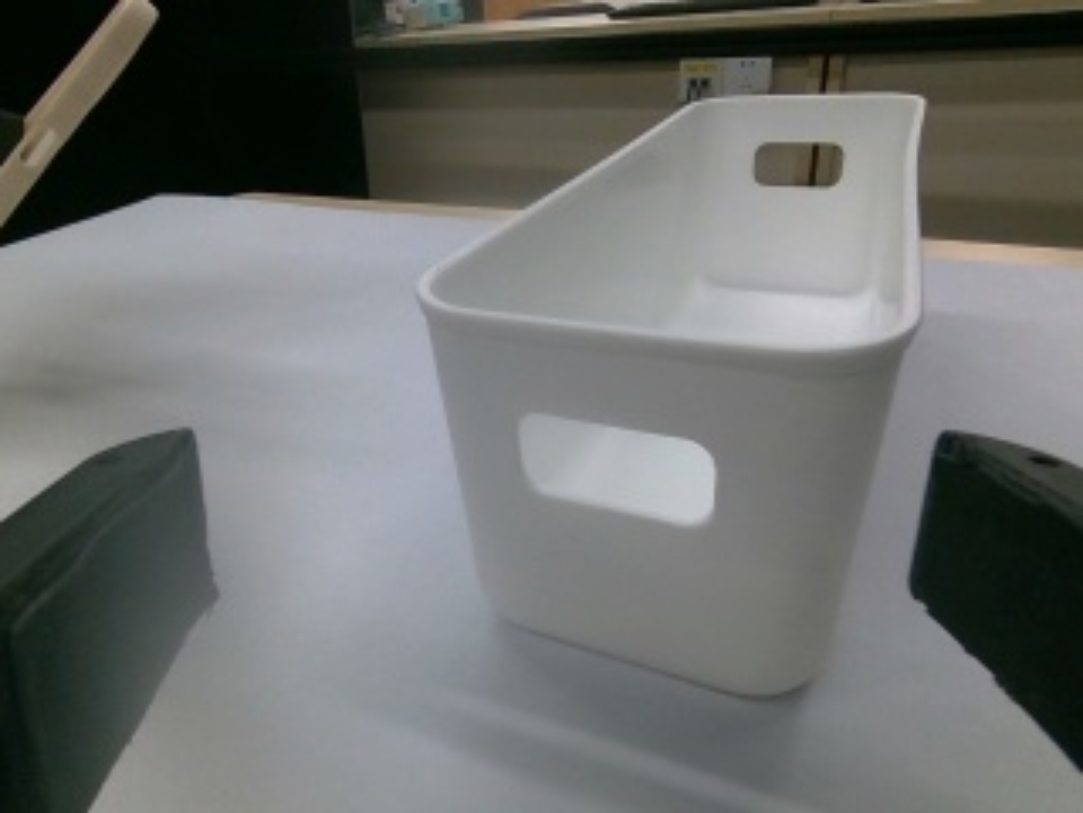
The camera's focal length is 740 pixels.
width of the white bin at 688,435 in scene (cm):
9
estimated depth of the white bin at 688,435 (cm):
14
